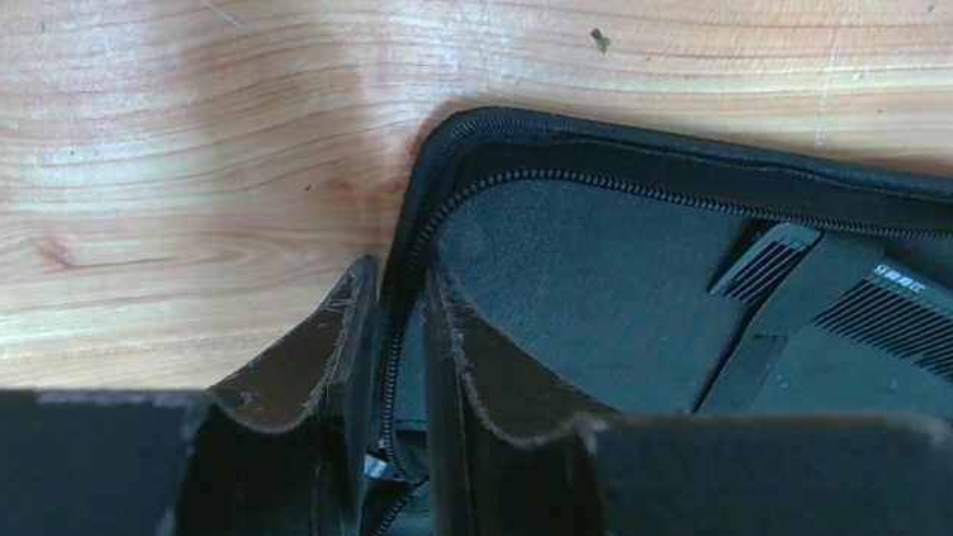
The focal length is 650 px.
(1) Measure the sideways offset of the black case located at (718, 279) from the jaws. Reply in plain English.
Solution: Just about 7.9 cm right.
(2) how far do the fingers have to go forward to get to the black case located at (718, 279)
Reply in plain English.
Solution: Estimated 0.5 cm.
